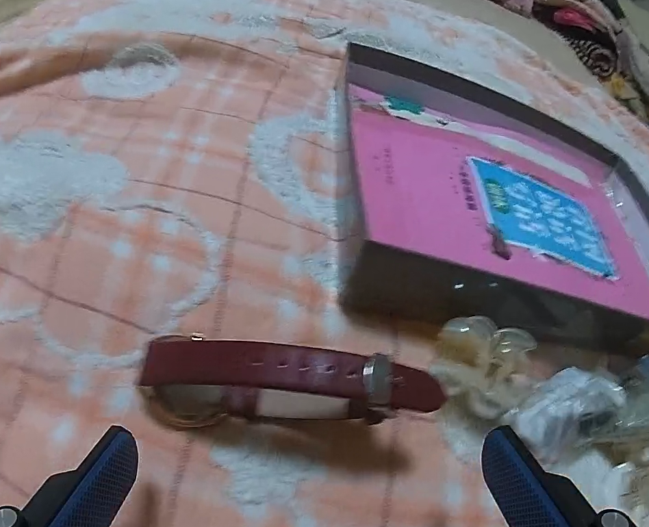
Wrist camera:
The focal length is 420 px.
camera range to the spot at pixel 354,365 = 11.6 cm
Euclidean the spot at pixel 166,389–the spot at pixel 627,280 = 31.8 cm
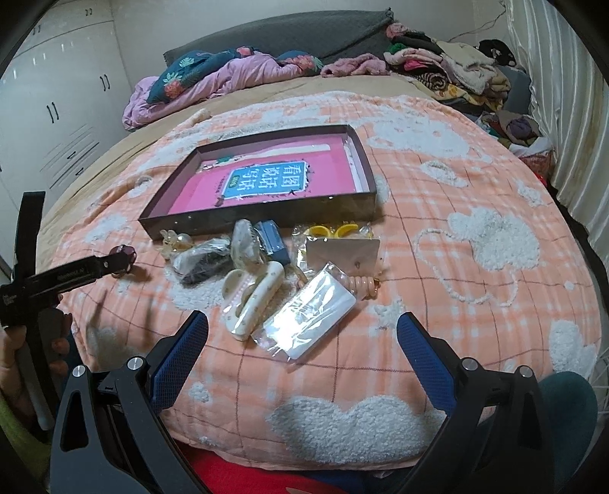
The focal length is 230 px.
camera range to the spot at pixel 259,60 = 113.4 cm
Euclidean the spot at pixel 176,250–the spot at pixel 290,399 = 20.0 cm
